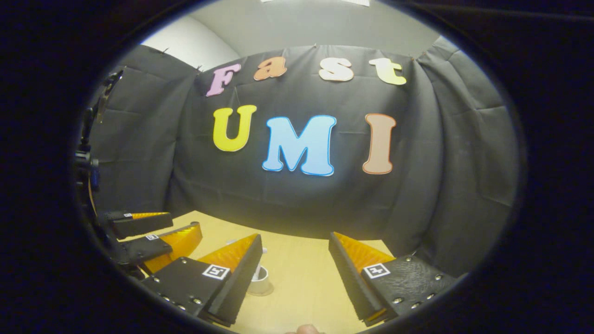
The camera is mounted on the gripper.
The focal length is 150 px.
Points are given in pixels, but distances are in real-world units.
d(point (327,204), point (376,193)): 23.0 cm
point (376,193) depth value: 58.9 cm
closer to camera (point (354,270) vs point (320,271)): point (354,270)
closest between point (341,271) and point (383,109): point (341,271)
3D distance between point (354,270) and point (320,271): 48.2 cm
